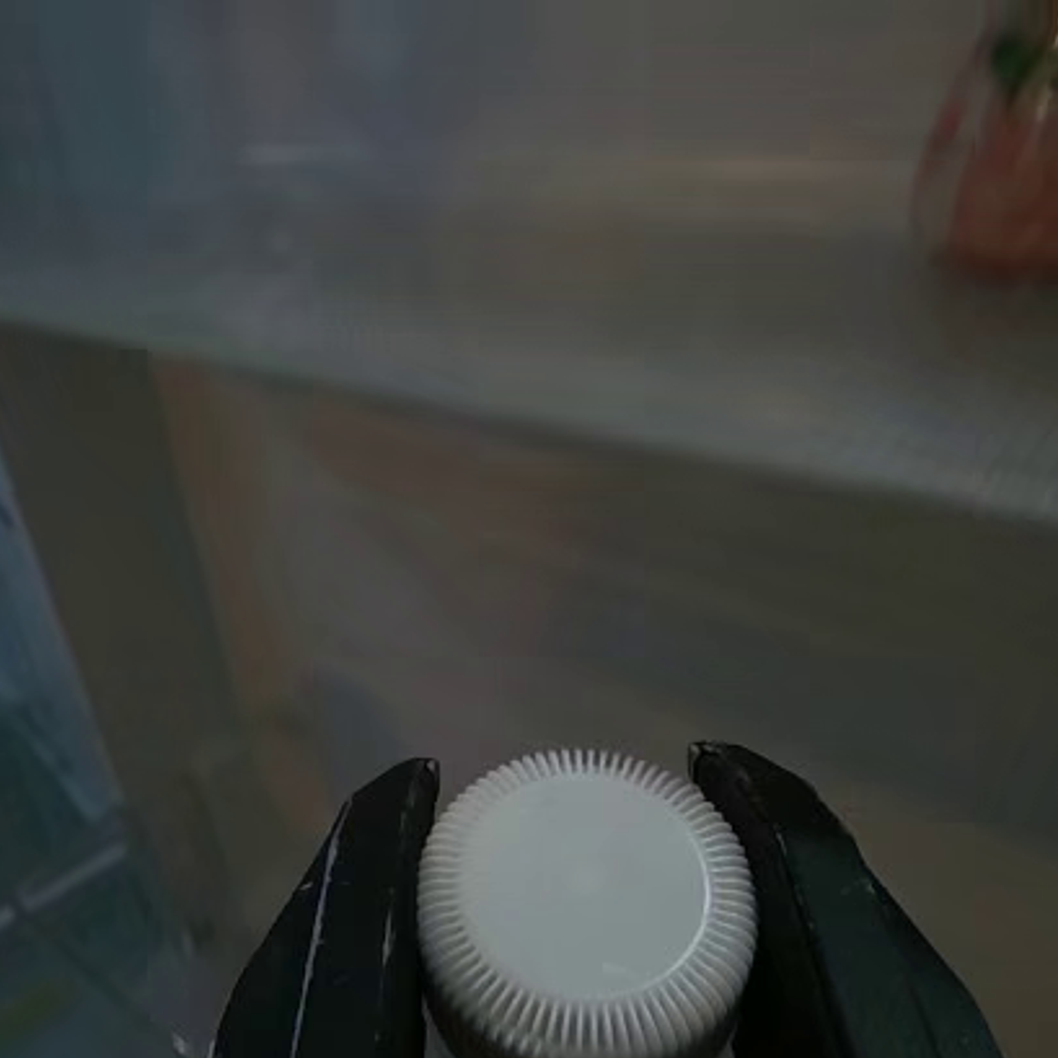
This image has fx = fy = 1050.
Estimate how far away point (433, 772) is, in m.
0.098
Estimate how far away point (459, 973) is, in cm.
7.6
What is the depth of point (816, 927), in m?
0.074
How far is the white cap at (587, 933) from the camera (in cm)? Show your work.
Actual span ≈ 2.5 cm
Edge pixels: (420, 933), (754, 933)
Span in pixels = 754 - 420 = 334 px
Distance from the camera = focal length × actual span / span in pixels = 1050 × 2.5 / 334 = 7.9 cm
